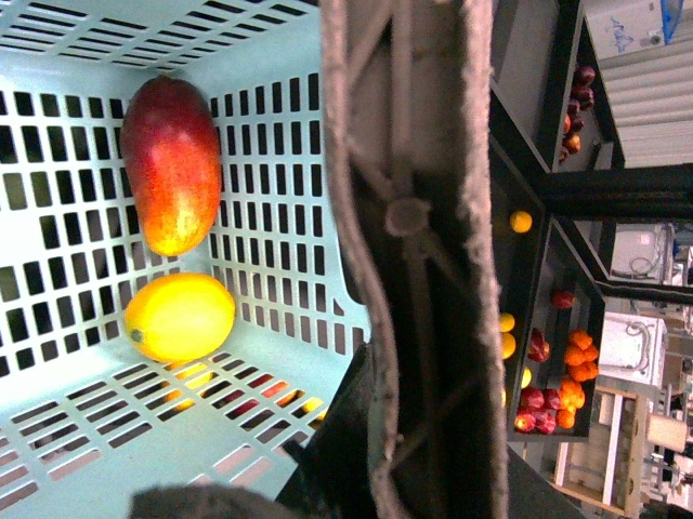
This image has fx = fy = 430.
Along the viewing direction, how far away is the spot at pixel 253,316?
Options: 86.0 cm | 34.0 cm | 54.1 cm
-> 34.0 cm
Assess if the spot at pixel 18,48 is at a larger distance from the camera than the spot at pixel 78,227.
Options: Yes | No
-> No
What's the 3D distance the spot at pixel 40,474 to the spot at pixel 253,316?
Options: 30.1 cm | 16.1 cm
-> 16.1 cm
